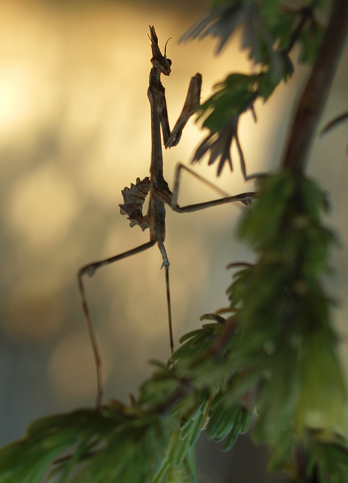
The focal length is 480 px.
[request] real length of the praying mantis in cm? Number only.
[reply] 6.5
